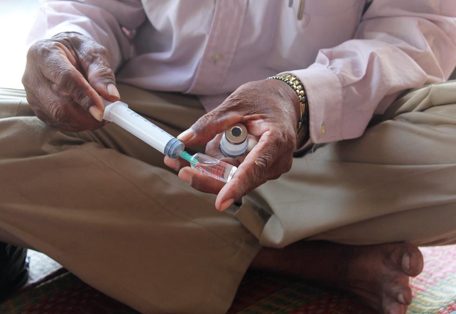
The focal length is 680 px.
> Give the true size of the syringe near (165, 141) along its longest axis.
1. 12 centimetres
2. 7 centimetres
1.
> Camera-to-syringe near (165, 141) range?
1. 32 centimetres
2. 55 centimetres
2.
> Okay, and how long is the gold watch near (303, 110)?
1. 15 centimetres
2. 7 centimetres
2.
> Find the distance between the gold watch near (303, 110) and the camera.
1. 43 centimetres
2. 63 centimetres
2.
